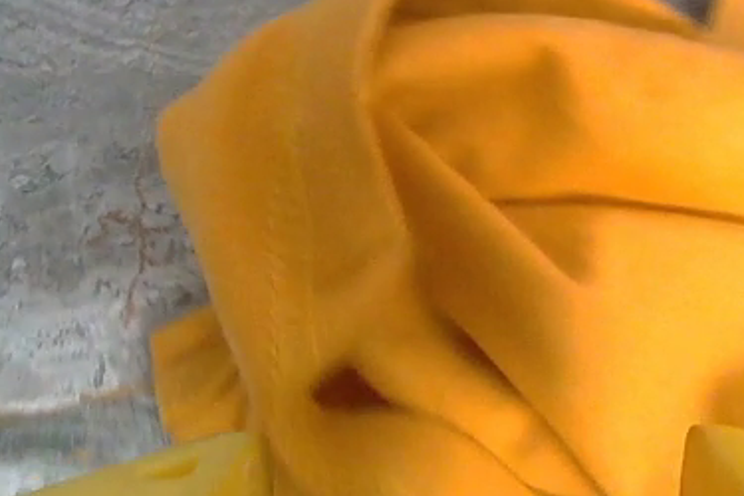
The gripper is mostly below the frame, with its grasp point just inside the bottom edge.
Looking down the gripper's axis, the fingertips are behind the inside-out t-shirt at [612, 201] by 0.048 m.
To line the gripper up with the inside-out t-shirt at [612, 201], it needs to move 0.023 m right.
